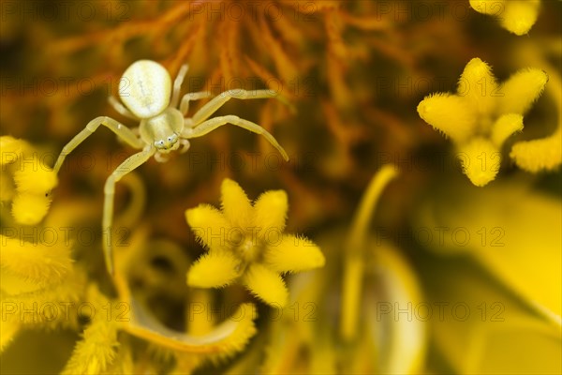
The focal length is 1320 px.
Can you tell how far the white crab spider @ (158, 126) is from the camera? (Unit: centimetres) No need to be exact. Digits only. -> 8
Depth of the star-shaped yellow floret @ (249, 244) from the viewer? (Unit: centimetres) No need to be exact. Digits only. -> 7
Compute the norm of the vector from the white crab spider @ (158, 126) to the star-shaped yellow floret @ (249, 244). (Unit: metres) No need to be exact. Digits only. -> 0.01
